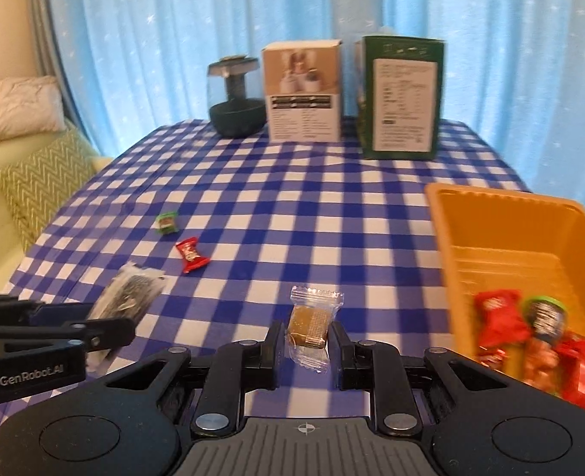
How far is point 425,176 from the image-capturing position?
0.455 metres

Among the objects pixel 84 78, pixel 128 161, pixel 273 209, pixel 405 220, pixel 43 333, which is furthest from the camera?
pixel 84 78

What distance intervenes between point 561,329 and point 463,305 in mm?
127

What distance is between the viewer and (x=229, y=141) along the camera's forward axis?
0.632m

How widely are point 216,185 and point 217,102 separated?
0.873 ft

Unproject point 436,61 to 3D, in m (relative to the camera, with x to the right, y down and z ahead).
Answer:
(0.211, -0.267, 0.395)

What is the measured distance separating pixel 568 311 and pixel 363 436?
33.4cm

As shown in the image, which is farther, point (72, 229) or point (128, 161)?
point (128, 161)

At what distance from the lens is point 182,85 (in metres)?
0.972

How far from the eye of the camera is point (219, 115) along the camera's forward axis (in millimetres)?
615

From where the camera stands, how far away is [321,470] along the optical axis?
0.043 meters

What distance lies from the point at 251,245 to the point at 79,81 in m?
1.366

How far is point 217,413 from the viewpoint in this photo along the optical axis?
0.192ft

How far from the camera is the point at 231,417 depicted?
0.188 feet

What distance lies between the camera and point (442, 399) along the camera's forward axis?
6.5 centimetres

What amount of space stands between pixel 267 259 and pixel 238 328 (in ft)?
0.299

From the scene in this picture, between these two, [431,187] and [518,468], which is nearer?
[518,468]

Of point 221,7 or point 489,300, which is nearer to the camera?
point 489,300

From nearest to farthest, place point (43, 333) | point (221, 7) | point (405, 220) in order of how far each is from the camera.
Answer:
point (43, 333) < point (405, 220) < point (221, 7)

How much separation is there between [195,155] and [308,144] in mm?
217

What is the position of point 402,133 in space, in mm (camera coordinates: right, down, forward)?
(174, -167, 474)

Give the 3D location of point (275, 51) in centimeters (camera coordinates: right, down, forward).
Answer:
(-3.3, -32.8, 49.9)

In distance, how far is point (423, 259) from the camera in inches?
12.72
